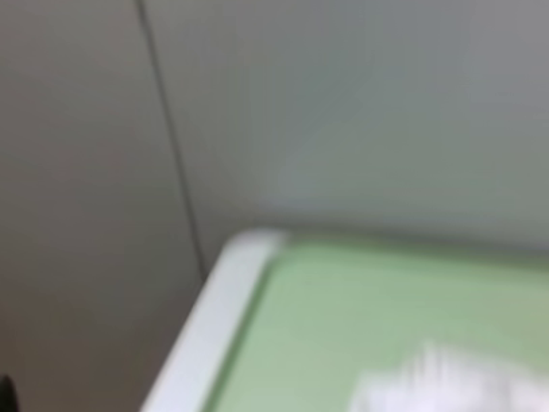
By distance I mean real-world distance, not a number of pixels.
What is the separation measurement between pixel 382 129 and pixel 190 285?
0.282 metres

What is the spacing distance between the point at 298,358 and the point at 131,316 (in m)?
0.306

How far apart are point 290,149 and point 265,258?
0.103 metres

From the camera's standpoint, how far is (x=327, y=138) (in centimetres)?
62.0

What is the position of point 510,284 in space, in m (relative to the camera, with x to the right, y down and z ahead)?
(0.181, 0.060, 0.626)

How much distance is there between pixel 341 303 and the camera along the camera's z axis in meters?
0.635

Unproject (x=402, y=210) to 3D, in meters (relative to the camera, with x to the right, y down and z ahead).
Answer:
(0.100, 0.003, 0.639)

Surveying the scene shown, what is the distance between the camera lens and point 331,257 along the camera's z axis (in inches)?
26.49

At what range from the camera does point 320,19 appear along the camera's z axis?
554 millimetres

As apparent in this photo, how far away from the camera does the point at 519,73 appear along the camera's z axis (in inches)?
21.12

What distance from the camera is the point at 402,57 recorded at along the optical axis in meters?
0.553

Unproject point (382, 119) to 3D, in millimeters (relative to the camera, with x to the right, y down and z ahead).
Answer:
(78, -62, 591)

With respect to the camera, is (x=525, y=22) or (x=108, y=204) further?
(x=108, y=204)

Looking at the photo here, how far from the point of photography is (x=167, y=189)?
709 millimetres

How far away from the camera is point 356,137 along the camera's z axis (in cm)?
60.8

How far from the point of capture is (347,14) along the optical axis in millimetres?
545

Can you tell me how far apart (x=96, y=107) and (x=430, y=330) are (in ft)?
1.039

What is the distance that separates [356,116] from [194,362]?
21.5 centimetres

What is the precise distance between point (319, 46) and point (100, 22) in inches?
6.49
